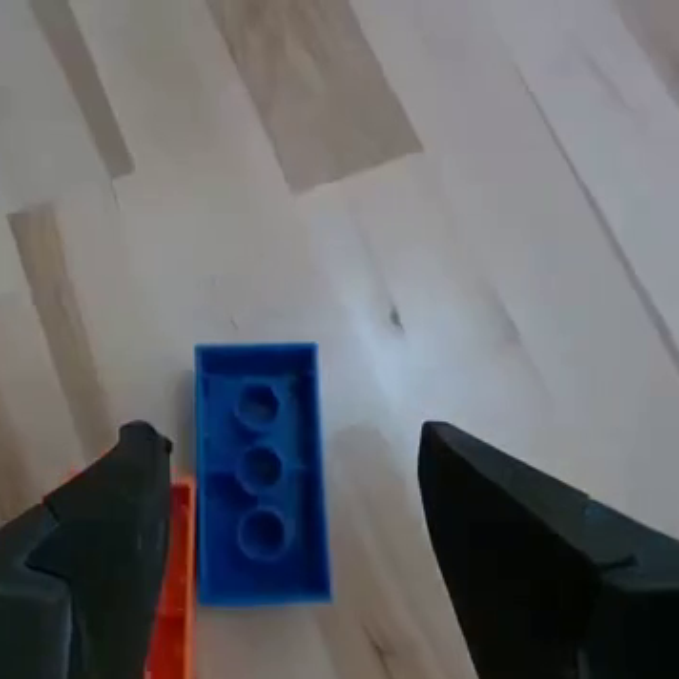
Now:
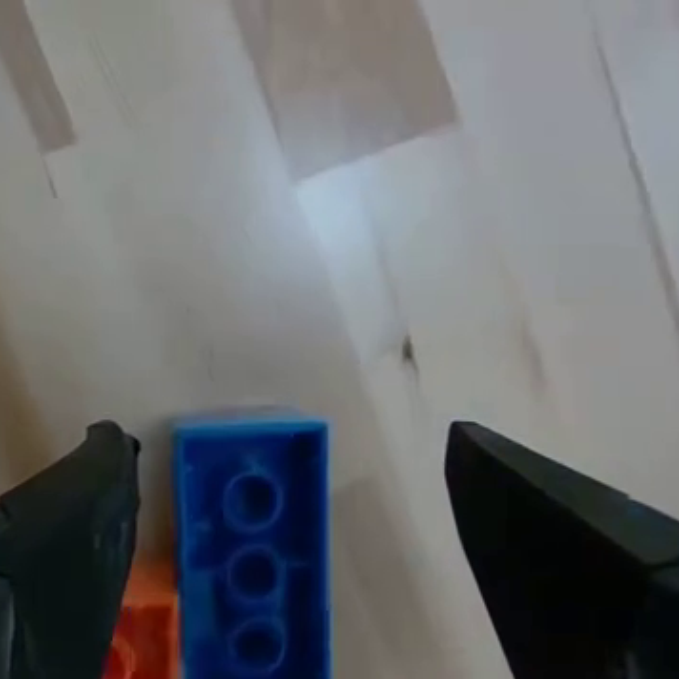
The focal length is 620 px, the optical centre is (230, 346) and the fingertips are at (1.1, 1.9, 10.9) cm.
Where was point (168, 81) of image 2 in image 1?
[200, 129]
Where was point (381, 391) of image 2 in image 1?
[374, 347]
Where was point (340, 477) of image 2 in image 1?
[340, 419]
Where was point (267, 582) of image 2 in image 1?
[273, 475]
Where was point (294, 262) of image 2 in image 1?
[297, 250]
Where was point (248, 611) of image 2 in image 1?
[256, 498]
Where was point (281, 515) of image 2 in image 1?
[283, 421]
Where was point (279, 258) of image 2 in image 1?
[284, 247]
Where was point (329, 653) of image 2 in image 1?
[327, 549]
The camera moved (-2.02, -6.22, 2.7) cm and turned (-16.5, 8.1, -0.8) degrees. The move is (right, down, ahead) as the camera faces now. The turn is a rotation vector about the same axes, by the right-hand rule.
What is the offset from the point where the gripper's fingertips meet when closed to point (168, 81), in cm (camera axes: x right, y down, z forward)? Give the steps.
Match in image 1: (200, 129)
Lens distortion: small
Corrected for the turn = (200, 129) rotated by (16.5, -8.1, 0.8) degrees = (103, -109)
Parallax in y = -109 - 81 = -190 px
Pixels from centre = -109 - 346 = -455 px
Depth = (focal length · move down - pixels from centre · move ahead) / parallax = (620 · (-6.22) - (-455) · 2.7) / (-190) = (-3856.4 - (-1228.5)) / (-190) = -2627.9 / (-190) = 13.8 cm
Right of the camera = (x - centre x) · depth / focal length = (168 - 230) · 13.8 / 620 = -1.4 cm
Down from the camera = (y - centre y) · depth / focal length = (81 - 346) · 13.8 / 620 = -5.9 cm
From the fingertips = (right, down, depth) - fingertips = (-1.4, -5.9, 13.8) - (1.1, 1.9, 10.9) = (-2.5, -7.8, 2.9) cm
Between the fingers? no
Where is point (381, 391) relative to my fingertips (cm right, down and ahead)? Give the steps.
Match in image 1: (374, 347)
Lens distortion: small
Corrected for the turn = (374, 347) rotated by (16.5, -8.1, 0.8) degrees = (289, 167)
Parallax in y = 167 - 391 = -224 px
Pixels from centre = 167 - 346 = -179 px
Depth = (focal length · move down - pixels from centre · move ahead) / parallax = (620 · (-6.22) - (-179) · 2.7) / (-224) = (-3856.4 - (-483.3)) / (-224) = -3373.1 / (-224) = 15.1 cm
Right of the camera = (x - centre x) · depth / focal length = (381 - 230) · 15.1 / 620 = 3.7 cm
Down from the camera = (y - centre y) · depth / focal length = (391 - 346) · 15.1 / 620 = 1.1 cm
From the fingertips = (right, down, depth) - fingertips = (3.7, 1.1, 15.1) - (1.1, 1.9, 10.9) = (2.6, -0.8, 4.2) cm
Between the fingers? no
